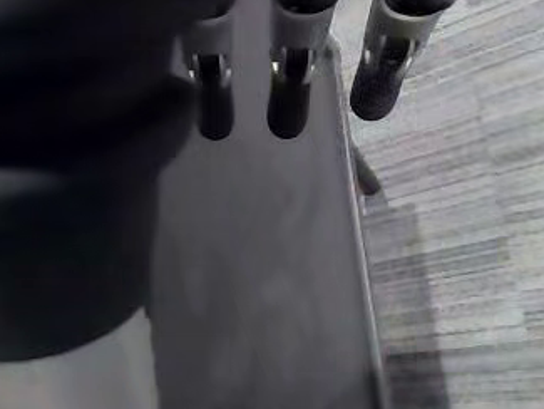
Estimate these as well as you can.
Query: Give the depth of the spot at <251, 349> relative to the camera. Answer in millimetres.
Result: Around 234 millimetres
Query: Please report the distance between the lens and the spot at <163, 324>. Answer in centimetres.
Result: Around 18 centimetres
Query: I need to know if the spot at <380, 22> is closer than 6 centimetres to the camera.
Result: No
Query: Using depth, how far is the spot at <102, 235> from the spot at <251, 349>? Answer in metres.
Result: Around 0.19 metres
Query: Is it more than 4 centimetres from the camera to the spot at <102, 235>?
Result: Yes
